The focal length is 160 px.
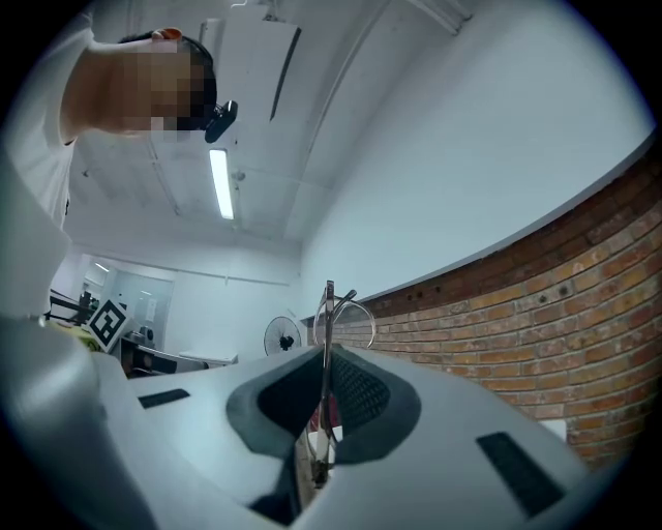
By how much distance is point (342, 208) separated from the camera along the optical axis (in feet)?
5.32

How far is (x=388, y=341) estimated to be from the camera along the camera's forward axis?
95.2 cm

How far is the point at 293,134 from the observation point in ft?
4.86

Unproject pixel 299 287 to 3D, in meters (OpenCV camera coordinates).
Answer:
(-0.621, 0.431, 3.012)

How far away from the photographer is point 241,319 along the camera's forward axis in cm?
242.2

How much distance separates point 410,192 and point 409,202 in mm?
64

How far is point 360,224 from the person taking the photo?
125.2 cm

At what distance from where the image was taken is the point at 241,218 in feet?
8.64

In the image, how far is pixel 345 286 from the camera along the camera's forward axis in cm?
133.8

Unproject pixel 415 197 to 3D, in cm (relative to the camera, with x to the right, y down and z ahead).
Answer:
(45.6, -36.9, 74.8)

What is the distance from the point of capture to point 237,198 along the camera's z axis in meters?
2.17

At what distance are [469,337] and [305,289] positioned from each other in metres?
2.30

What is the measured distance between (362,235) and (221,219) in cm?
304.1

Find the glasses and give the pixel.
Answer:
(329, 310)

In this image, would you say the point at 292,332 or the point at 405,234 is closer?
the point at 405,234

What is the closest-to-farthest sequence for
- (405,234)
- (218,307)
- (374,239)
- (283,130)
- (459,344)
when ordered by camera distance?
(459,344)
(405,234)
(374,239)
(283,130)
(218,307)

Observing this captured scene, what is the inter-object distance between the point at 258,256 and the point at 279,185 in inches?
59.01

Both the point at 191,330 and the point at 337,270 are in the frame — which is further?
the point at 191,330
